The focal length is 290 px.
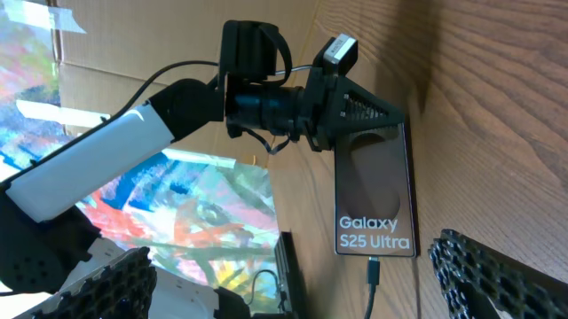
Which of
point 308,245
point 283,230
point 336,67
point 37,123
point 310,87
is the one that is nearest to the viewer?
point 310,87

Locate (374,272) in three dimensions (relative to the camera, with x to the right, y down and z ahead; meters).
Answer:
(0.096, 0.119, 0.298)

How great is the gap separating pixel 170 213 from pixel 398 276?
0.93 m

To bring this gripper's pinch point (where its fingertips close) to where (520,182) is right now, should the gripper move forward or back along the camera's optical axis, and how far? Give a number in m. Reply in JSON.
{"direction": "forward", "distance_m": 0.104}

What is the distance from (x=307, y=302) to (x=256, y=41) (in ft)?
1.37

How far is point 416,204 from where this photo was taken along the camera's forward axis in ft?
0.95

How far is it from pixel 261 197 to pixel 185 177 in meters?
0.28

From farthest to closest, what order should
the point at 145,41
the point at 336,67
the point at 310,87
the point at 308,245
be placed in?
the point at 145,41, the point at 308,245, the point at 336,67, the point at 310,87

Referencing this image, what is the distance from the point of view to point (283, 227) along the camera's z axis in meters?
0.68

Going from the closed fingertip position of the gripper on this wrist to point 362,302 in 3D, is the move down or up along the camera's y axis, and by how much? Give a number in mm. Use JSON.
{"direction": "down", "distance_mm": 139}

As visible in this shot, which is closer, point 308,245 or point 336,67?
point 336,67

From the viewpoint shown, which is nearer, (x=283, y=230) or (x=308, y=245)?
(x=308, y=245)

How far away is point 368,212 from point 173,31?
68.1 centimetres

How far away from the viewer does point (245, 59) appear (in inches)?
12.84

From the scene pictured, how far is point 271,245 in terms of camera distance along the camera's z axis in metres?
1.22

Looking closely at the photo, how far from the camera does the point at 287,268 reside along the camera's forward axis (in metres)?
0.55

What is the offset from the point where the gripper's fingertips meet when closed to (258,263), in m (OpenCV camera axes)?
(-0.100, 0.433, 1.181)

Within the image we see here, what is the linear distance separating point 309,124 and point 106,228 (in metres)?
1.05

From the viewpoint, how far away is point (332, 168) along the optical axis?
485mm

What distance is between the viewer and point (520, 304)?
6.0cm

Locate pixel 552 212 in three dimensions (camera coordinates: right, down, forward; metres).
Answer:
(0.169, 0.034, 0.178)

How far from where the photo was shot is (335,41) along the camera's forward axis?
33.7 cm

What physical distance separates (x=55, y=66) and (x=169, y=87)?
66.8 centimetres

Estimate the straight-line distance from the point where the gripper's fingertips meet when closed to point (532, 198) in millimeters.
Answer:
193

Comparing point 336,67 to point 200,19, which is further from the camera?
point 200,19

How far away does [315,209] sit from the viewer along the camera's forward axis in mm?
522

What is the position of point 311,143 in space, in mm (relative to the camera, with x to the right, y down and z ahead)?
(36, -18, 344)
